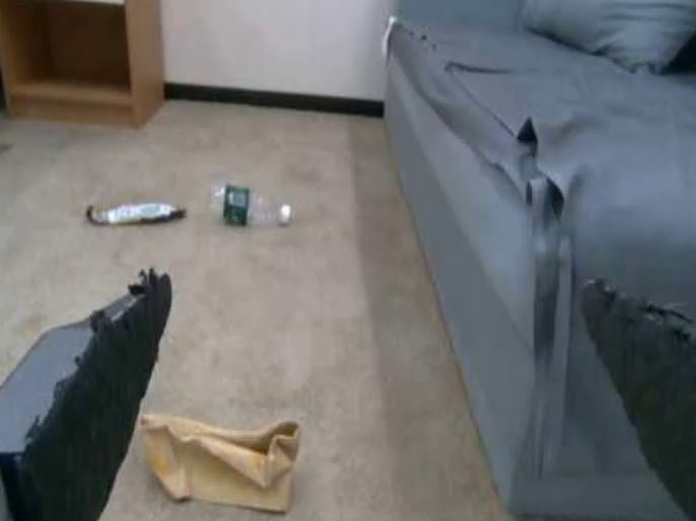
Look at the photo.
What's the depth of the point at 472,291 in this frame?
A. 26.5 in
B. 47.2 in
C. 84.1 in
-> A.
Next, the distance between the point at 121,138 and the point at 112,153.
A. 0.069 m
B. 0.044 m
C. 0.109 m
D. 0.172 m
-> C.
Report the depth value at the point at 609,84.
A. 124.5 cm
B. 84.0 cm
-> B.
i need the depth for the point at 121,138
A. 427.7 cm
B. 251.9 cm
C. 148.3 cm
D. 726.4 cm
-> C.
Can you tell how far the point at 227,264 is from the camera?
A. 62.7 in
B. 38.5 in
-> B.
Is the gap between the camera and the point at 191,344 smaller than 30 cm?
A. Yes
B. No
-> B.
